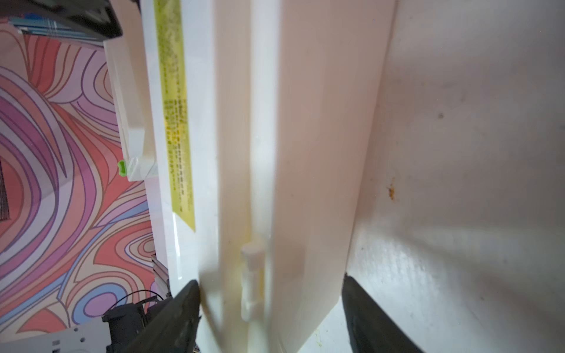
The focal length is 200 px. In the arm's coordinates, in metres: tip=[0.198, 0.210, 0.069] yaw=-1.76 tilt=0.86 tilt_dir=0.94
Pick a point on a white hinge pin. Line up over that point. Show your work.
White hinge pin: pixel (252, 259)
Spot straight below the gripper: (276, 289)
Offset right in the image ≈ 0.008 m (measured in the arm's xy plane; from this camera angle, the point appears left of the landing spot)
Offset up in the image ≈ 0.025 m
Image right, in the arm's axes = (cos(yaw), sin(yaw)) = (cos(-1.76), sin(-1.76)) = (-0.188, -0.982)
Image up, in the arm's axes = (-sin(yaw), cos(yaw)) = (0.982, -0.188)
Move = offset right × image right + offset up × image up = 0.008 × (-0.188, -0.982) + 0.025 × (0.982, -0.188) = (0.023, -0.013) m
Target = tip + move = (0.198, 0.210) + (0.023, -0.013) = (0.221, 0.197) m
Distance to move = √(0.023² + (-0.013)²) = 0.026 m
Lined up already (within 0.02 m)? 0.026 ≥ 0.02, so no
